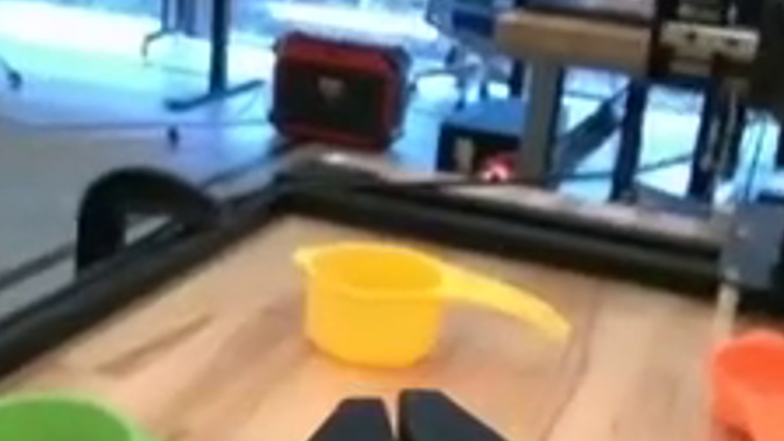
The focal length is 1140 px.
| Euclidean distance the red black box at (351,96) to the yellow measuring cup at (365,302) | 3.71 m |
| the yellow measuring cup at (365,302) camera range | 0.58 m |
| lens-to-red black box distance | 4.24 m |
